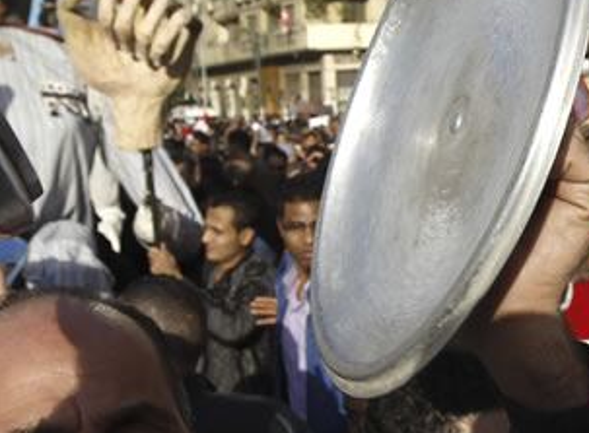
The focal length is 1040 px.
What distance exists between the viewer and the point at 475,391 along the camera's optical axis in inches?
98.4

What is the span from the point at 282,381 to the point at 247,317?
0.38m

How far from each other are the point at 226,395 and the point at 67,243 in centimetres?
93

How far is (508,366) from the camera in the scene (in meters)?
1.34

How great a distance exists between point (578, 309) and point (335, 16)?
40.8m

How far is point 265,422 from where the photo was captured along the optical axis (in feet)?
11.4

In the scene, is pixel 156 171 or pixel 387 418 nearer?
pixel 387 418

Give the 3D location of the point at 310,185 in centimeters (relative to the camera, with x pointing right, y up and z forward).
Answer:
(7, 15, 515)

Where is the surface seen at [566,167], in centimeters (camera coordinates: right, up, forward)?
(35, 6, 136)

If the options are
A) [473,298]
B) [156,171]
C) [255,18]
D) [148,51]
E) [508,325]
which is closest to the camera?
[473,298]

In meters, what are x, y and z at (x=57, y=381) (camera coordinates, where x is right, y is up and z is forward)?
(-0.41, -0.28, 1.78)

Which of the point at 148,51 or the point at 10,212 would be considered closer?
the point at 10,212

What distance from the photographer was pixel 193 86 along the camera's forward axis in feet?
195

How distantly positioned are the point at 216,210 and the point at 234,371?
923mm

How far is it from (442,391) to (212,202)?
3370 millimetres

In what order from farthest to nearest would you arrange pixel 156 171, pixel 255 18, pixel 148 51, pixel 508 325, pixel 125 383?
pixel 255 18 > pixel 156 171 > pixel 148 51 > pixel 125 383 > pixel 508 325

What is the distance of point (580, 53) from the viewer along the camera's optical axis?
1050 mm

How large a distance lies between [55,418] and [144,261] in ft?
14.5

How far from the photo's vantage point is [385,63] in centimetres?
164

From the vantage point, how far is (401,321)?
1.21 meters

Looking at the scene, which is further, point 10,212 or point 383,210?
point 383,210

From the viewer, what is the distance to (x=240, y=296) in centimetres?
531

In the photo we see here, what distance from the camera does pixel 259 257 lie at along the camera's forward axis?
18.4ft
